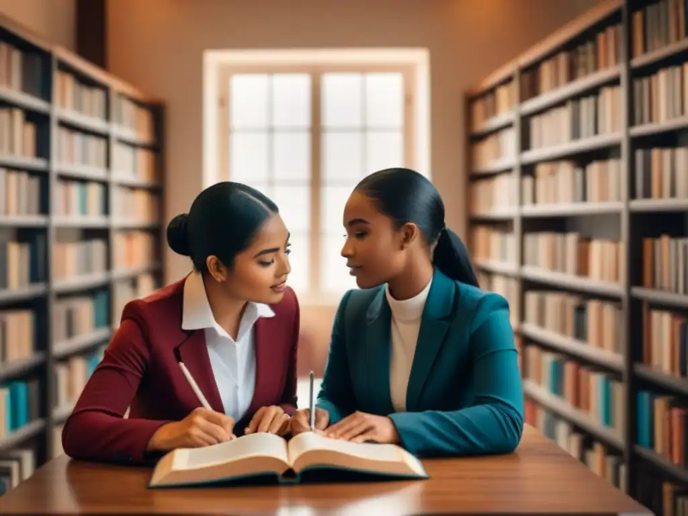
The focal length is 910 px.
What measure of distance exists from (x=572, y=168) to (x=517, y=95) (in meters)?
0.95

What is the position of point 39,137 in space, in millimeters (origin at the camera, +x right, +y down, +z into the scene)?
(-1546, -613, 4648)

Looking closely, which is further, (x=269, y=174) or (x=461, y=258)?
(x=269, y=174)

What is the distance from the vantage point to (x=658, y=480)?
151 inches

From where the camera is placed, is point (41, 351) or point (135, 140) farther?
point (135, 140)

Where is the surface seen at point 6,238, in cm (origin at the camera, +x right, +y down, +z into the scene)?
(-159, -9, 431)

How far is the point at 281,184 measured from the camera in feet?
23.1

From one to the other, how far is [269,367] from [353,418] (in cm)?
38

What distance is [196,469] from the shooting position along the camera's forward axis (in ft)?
5.14

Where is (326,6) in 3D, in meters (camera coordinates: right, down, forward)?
(-0.13, -1.83, 6.67)

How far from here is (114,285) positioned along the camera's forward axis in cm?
577

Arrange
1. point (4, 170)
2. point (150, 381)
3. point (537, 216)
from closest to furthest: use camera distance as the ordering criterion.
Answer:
1. point (150, 381)
2. point (4, 170)
3. point (537, 216)

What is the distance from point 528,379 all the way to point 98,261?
2700mm

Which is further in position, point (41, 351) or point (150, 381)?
point (41, 351)

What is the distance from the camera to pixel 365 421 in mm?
1790

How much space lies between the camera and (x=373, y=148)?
23.2 ft

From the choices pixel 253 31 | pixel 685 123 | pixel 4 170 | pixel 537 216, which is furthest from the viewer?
pixel 253 31

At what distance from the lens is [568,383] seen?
15.7 feet

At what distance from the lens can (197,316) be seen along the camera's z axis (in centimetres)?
201

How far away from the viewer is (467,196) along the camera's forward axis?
6.70 meters

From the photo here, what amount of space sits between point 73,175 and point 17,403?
1515mm

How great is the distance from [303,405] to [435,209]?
3.85 metres

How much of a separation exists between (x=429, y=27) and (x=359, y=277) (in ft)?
16.4
